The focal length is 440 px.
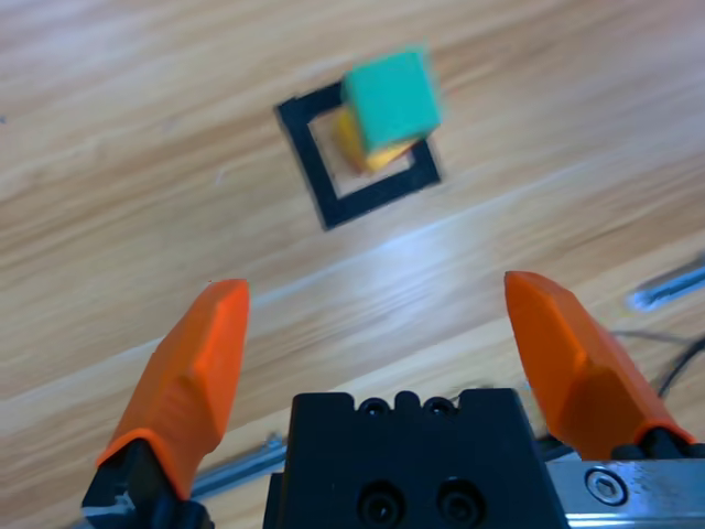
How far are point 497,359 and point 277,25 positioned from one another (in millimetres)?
314

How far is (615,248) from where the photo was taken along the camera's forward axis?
0.355 meters

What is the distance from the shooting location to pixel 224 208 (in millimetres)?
332

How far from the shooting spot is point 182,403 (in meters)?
0.096

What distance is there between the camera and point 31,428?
33.5 centimetres

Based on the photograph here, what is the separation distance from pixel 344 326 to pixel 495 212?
0.496ft

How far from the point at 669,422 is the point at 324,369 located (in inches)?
11.01

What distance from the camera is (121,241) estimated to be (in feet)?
1.079

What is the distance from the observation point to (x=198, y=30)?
0.320m

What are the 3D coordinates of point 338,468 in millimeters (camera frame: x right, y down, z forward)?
(-2, 32, 69)

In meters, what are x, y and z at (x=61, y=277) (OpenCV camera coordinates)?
(-0.222, 0.007, 0.328)

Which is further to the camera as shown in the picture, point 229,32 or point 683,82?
point 683,82

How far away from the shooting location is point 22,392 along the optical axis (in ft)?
1.092

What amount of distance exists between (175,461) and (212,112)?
0.292 m

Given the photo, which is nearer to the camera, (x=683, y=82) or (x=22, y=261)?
(x=22, y=261)

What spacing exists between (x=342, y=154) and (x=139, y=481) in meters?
0.289

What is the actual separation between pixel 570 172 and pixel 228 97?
0.275 metres

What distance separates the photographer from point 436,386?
0.354 metres

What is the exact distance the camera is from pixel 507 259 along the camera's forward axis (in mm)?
350

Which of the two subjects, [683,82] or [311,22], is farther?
[683,82]

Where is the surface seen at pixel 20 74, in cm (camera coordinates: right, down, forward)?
(-24.3, -14.2, 31.5)
